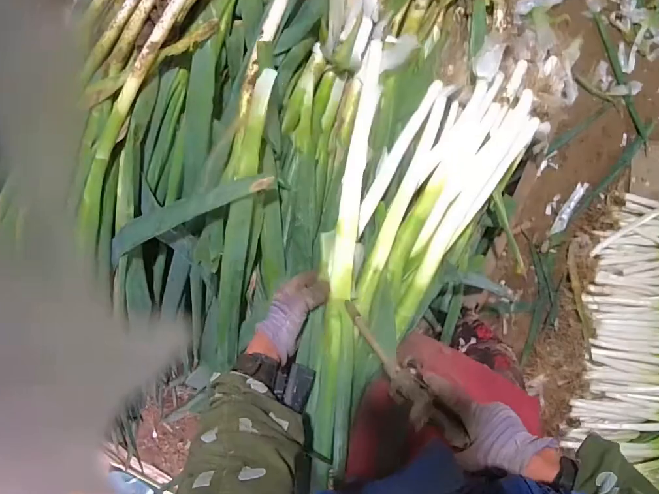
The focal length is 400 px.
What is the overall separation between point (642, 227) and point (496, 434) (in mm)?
1032

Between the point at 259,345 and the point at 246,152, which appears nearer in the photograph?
the point at 259,345

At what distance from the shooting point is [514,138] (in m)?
0.58

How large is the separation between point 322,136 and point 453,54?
274 millimetres

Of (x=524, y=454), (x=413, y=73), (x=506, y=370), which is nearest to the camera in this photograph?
(x=524, y=454)

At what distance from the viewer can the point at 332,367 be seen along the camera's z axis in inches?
19.18

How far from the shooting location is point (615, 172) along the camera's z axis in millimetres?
992

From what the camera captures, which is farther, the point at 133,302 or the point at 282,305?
the point at 133,302

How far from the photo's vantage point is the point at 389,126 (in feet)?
1.94

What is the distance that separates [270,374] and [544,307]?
3.267ft

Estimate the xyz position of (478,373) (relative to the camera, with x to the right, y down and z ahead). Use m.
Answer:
(0.250, 0.219, 0.631)

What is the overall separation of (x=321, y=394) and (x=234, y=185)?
0.29 metres

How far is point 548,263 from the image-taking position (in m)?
1.09

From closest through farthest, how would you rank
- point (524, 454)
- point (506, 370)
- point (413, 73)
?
1. point (524, 454)
2. point (413, 73)
3. point (506, 370)

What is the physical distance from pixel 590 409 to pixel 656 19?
129.2cm

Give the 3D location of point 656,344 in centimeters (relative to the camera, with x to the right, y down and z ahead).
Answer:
(93.4, 29.4, 85.4)

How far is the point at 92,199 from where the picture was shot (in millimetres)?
469

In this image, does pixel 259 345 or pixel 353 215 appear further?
pixel 353 215

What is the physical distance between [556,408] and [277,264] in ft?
3.03

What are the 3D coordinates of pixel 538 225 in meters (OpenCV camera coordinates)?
(0.611, -0.061, 1.065)

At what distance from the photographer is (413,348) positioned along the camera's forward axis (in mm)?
639

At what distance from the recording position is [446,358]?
640 millimetres

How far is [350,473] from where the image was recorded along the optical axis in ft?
1.38
